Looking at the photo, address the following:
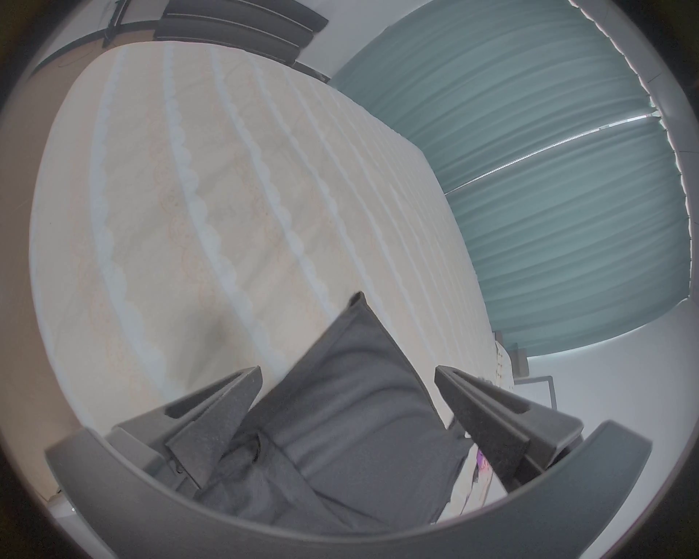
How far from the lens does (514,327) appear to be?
136.0 centimetres

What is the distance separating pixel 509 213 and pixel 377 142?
4.180 ft

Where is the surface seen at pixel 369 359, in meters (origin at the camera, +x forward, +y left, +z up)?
(0.213, -0.024, -0.093)

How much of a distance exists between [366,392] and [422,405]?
15.0cm

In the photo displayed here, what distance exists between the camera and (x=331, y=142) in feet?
0.95

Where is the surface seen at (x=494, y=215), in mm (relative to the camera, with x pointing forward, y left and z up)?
(1168, -1098, 485)

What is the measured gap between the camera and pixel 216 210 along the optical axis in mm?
135

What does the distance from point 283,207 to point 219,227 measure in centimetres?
7.1

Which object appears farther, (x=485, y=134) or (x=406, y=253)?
(x=485, y=134)

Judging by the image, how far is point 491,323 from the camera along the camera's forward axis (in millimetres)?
1480

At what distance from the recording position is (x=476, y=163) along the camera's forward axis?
1.10m

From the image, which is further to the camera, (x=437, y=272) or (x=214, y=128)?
(x=437, y=272)

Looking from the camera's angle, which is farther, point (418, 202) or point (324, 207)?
point (418, 202)

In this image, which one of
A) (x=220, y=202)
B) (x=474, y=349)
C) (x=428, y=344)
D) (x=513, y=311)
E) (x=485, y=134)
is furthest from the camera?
(x=513, y=311)

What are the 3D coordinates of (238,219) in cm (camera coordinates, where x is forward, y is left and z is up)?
(14.9, 9.8, 5.3)

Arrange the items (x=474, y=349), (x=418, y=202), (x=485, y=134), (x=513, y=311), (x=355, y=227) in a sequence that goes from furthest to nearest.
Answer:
(x=513, y=311), (x=485, y=134), (x=474, y=349), (x=418, y=202), (x=355, y=227)

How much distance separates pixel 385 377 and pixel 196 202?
10.78 inches

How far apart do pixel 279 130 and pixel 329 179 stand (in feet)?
0.33

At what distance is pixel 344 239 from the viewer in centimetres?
24.4

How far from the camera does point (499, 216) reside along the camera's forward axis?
1.15m

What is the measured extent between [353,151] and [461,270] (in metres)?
0.66

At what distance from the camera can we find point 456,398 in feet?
0.22

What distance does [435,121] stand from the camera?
1.13 meters
